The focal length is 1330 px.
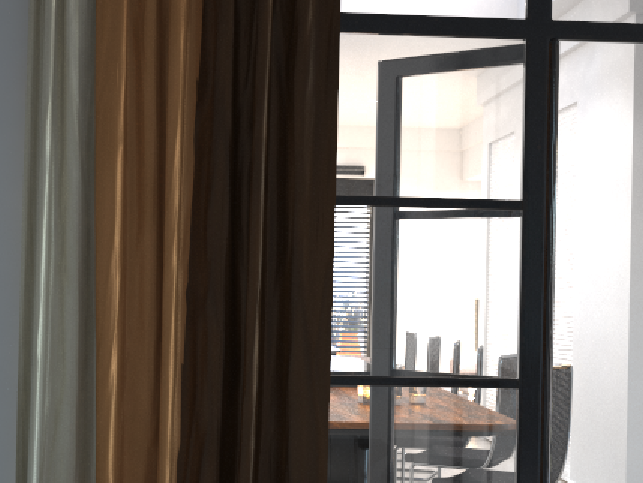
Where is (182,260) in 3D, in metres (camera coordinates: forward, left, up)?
(3.46, 0.37, -0.05)

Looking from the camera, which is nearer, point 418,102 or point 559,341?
point 418,102

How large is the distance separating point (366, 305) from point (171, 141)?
2.54 ft

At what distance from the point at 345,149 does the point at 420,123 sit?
23 centimetres

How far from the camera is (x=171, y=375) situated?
3381 millimetres

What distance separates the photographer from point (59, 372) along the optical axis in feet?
11.2

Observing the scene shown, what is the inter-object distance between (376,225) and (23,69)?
3.53 feet

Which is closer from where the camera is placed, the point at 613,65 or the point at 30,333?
the point at 30,333

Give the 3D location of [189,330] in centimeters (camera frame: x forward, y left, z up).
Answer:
(346, 34, -23)

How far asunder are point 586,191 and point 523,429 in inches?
216

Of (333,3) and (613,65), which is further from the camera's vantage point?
(613,65)

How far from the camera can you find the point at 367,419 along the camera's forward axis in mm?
3790

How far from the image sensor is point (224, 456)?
3.44 metres

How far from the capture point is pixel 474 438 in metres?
3.82

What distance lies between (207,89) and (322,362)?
30.5 inches

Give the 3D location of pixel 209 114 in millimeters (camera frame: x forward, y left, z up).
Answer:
(3468, 294, 330)

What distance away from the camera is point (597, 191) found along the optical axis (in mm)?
8870

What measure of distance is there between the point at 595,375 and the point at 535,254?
5.15 m

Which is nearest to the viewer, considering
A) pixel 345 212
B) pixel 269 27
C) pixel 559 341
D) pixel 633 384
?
pixel 269 27

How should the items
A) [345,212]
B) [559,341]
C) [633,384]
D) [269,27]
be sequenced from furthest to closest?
[559,341] → [633,384] → [345,212] → [269,27]

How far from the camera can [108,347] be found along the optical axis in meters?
3.38

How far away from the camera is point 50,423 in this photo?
3.42 meters

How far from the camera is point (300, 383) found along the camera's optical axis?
338 cm
